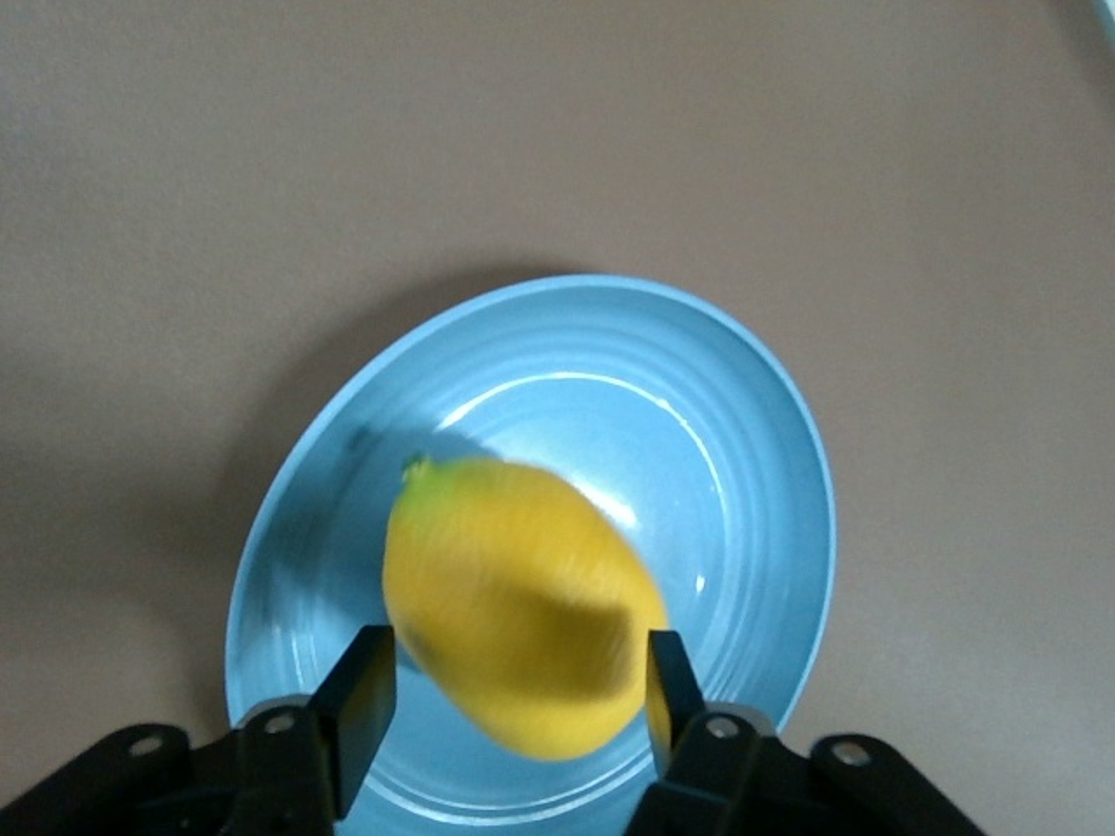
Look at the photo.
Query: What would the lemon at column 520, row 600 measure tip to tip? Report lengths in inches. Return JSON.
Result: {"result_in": 3.1}
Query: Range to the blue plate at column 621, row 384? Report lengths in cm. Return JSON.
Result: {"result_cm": 21.4}
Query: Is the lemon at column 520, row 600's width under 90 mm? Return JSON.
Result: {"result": true}
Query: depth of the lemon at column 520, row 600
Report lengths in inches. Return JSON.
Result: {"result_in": 5.9}
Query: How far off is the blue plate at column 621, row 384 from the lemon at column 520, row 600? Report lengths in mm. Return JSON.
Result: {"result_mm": 87}
